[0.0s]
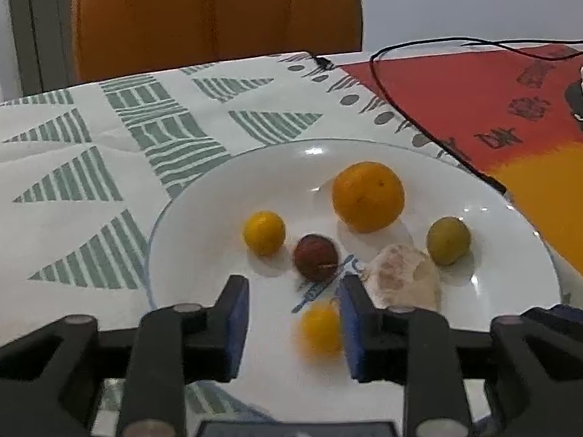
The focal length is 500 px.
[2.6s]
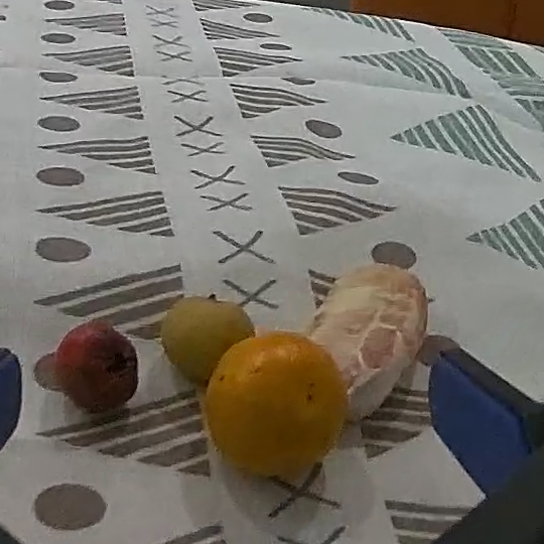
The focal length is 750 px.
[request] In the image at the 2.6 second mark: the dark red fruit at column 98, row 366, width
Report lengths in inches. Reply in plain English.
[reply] The dark red fruit at column 98, row 366 is roughly 1.0 inches across.
